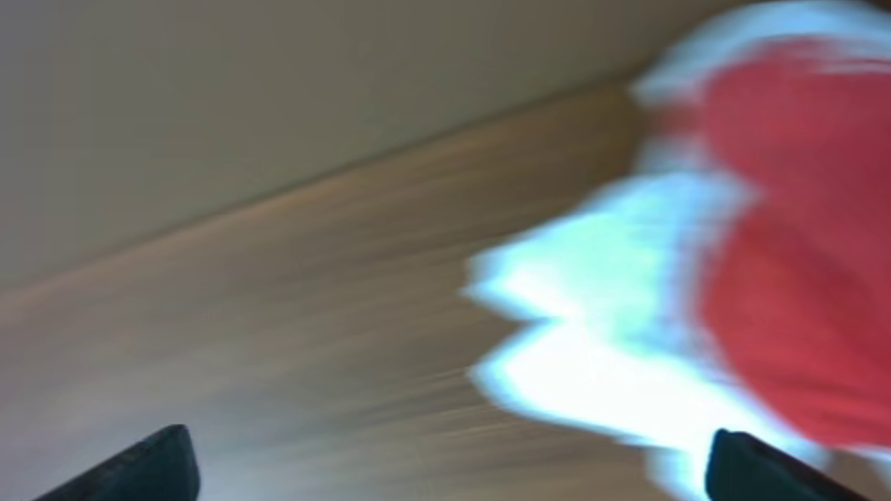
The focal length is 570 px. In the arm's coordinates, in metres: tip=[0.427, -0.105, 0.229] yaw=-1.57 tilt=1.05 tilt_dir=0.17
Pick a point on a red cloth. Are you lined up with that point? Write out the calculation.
Red cloth: pixel (863, 304)
Spot straight below the gripper: below the image
Error right in the image ≈ 0.158 m
Error up in the image ≈ 0.122 m
Image right, in the arm's axes = (cos(yaw), sin(yaw)) = (cos(-1.57), sin(-1.57)) = (0.001, -1.000)
Image up, in the arm's axes = (-sin(yaw), cos(yaw)) = (1.000, 0.001)
Move = error right × image right + error up × image up = 0.158 × (0.001, -1.000) + 0.122 × (1.000, 0.001) = (0.122, -0.158) m
Target = tip + move = (0.427, -0.105) + (0.122, -0.158) = (0.549, -0.263) m
Length of the move = √(0.122² + (-0.158)²) = 0.200 m
Lined up (within 0.02 m)? 0.200 ≥ 0.02, so no
